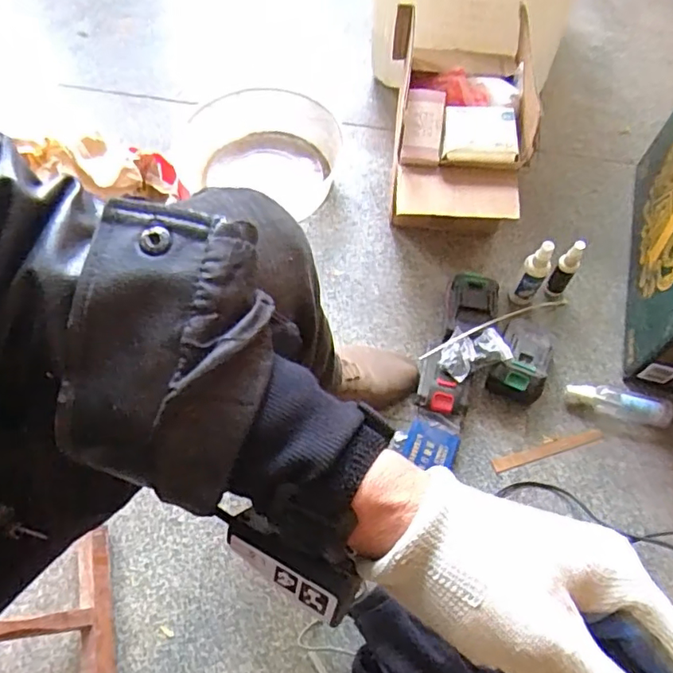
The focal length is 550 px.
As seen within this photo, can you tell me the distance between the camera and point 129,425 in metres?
0.229

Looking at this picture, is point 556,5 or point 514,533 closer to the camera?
point 514,533

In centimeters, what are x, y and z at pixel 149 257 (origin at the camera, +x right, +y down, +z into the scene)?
(-7.8, -3.3, 23.1)

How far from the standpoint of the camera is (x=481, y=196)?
742 mm

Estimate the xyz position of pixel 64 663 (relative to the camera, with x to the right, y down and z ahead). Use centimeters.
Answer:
(-32.2, 38.6, 65.5)

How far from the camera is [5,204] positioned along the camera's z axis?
9.00 inches

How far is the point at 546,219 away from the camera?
0.926 metres

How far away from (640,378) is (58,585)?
0.820 meters

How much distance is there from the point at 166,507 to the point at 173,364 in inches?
22.31

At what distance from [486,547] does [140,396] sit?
15.0 cm

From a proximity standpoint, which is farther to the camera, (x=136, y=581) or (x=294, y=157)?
(x=294, y=157)

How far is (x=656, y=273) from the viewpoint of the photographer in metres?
0.766

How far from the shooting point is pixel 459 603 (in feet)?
0.676

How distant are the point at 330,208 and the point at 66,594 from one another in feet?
2.186

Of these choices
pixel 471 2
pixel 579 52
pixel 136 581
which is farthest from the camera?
pixel 579 52

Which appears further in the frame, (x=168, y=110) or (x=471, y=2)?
(x=168, y=110)

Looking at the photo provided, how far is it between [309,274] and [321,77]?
77.9 cm

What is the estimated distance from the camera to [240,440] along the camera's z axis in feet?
0.762

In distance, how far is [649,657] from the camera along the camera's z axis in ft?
0.695

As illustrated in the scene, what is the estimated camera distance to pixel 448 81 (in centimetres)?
78.6

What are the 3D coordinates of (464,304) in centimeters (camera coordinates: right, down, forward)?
(18.5, -4.7, 80.3)

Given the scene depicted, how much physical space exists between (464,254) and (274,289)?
0.605 metres

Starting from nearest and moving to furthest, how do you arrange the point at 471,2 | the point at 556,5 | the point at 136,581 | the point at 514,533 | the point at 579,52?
the point at 514,533 → the point at 136,581 → the point at 471,2 → the point at 556,5 → the point at 579,52
